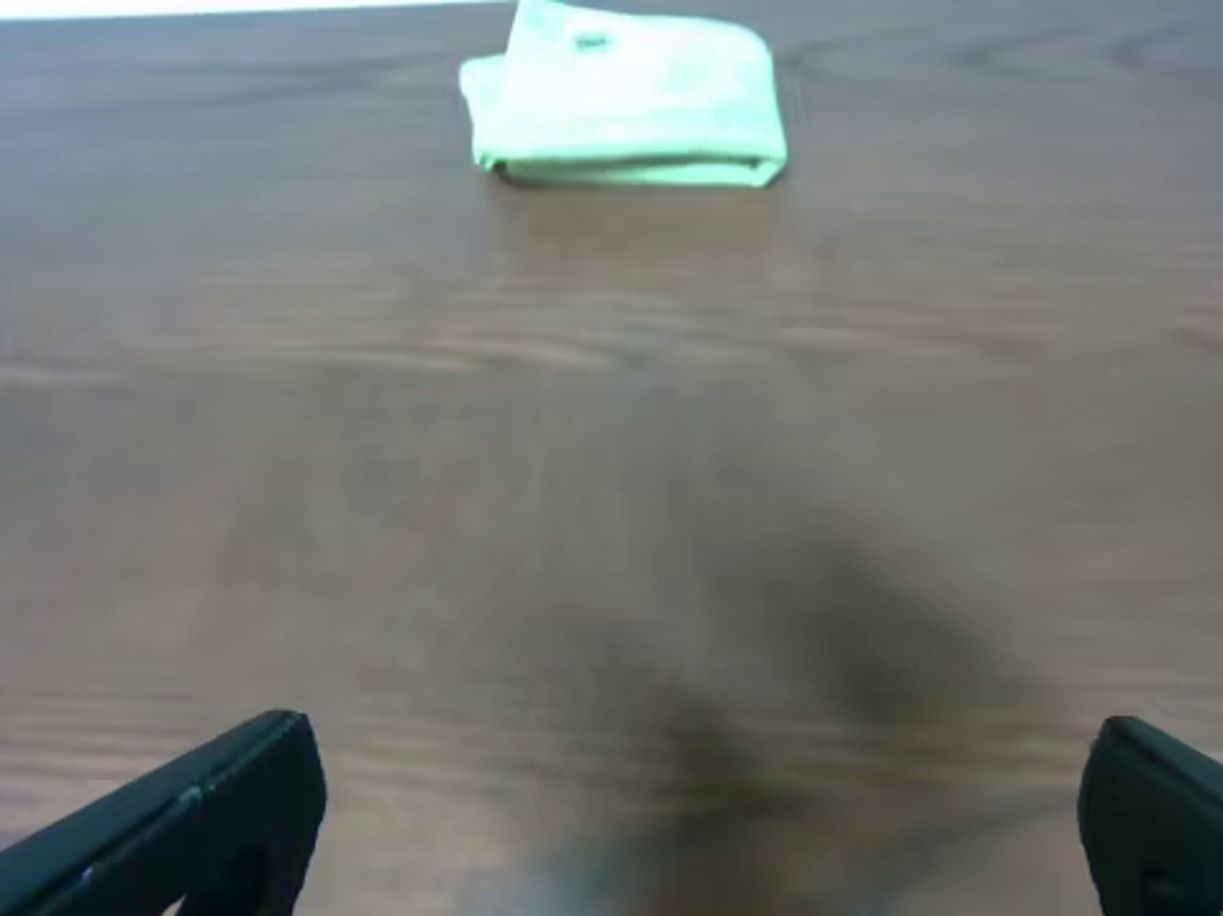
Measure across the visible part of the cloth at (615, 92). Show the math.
True size ≈ 16.4 cm
Endpoints: (462, 91), (775, 95)
Size in the image = √((775 - 462)² + (95 - 91)²) = 313 px
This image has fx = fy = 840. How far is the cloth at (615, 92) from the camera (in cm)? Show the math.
Distance = focal length · true size / size in the image = 840 · 16.4 / 313 = 44.0 cm
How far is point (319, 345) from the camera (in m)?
0.368
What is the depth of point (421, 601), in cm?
29.1
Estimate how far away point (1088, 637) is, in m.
0.275
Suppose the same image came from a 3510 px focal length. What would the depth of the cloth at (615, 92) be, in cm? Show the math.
Distance = focal length · true size / size in the image = 3510 · 16.4 / 313 = 183.9 cm
